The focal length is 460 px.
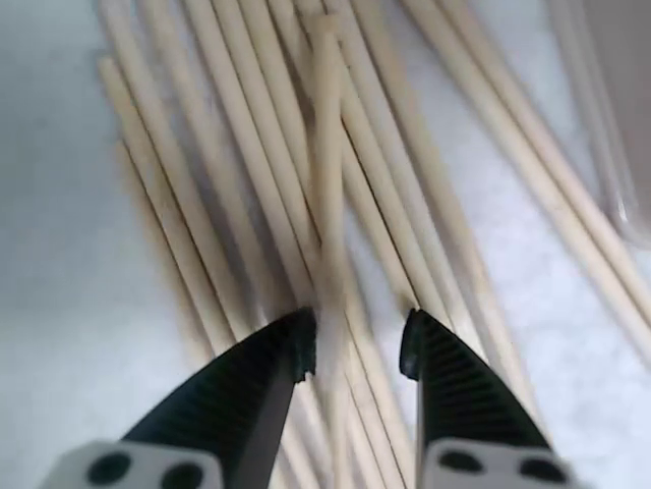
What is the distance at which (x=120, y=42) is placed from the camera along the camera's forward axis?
0.416ft

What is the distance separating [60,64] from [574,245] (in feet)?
0.532

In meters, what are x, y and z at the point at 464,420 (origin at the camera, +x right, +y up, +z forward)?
(0.025, -0.034, 0.088)

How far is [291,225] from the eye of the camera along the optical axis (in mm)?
144

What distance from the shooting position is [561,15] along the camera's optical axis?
0.132 m

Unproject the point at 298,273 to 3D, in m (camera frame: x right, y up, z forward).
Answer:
(-0.011, -0.009, 0.141)

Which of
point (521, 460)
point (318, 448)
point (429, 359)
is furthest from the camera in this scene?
point (318, 448)

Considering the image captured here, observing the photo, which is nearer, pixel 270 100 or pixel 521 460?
pixel 521 460

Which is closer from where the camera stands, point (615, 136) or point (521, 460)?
point (521, 460)

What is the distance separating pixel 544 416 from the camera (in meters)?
0.166

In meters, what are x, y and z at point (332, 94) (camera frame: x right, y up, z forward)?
(-0.001, 0.044, 0.133)

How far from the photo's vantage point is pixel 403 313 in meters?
0.143

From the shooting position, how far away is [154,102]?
5.20 inches

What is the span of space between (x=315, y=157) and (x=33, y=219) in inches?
3.45

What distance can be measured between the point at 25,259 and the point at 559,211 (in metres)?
0.167

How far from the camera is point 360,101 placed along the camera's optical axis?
0.136 metres

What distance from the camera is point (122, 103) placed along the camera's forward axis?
0.131 meters

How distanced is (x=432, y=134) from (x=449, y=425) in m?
0.086

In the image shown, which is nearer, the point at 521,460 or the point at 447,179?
the point at 521,460

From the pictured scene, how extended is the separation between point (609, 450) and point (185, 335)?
0.158 metres

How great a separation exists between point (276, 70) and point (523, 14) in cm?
7.3

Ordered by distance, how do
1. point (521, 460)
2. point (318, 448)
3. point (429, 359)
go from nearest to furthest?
point (521, 460) < point (429, 359) < point (318, 448)

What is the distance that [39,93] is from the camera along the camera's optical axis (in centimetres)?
13.0
